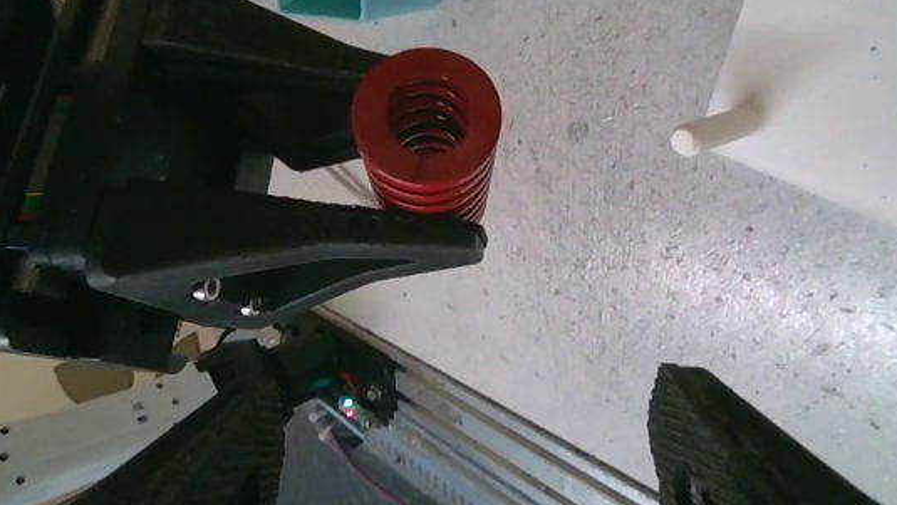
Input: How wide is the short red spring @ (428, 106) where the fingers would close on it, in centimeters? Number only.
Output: 2.9
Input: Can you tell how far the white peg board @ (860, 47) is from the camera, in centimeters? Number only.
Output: 26.3
